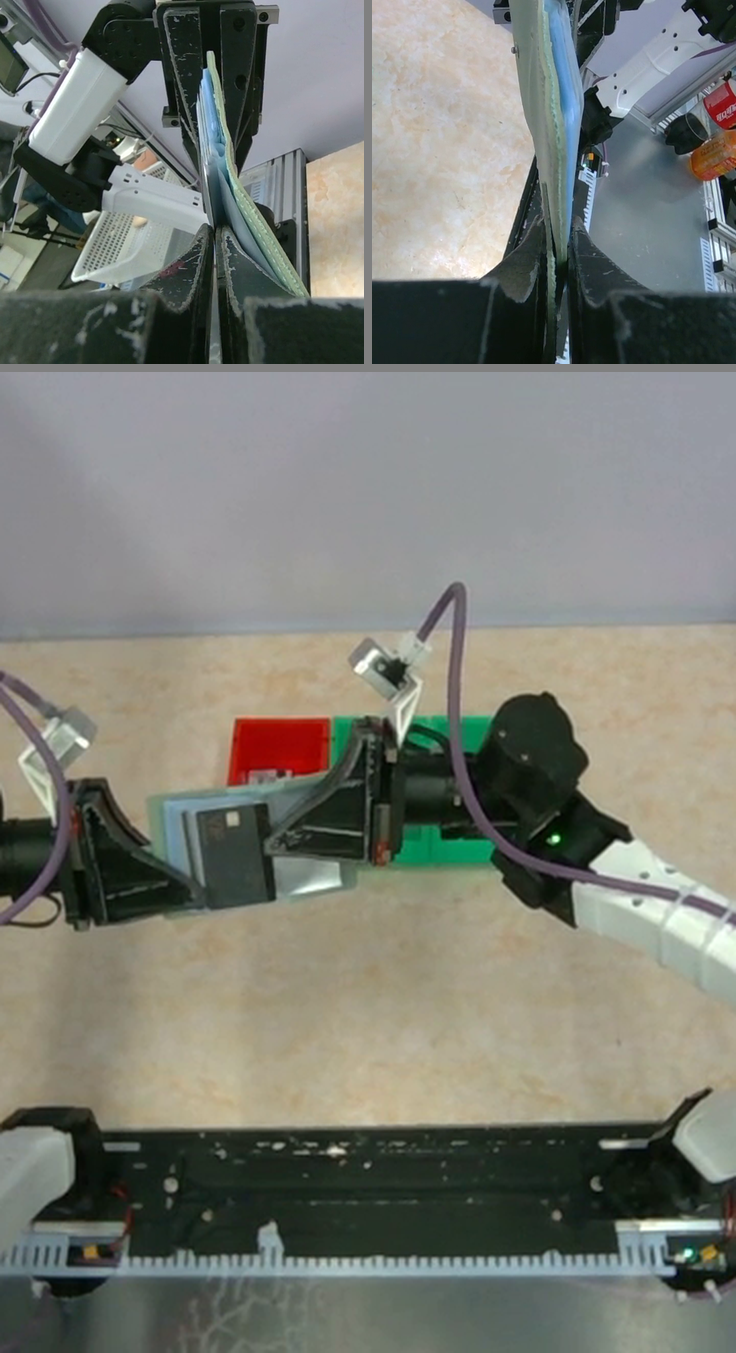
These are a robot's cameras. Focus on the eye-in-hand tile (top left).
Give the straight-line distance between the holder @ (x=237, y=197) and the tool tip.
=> 2.8 cm
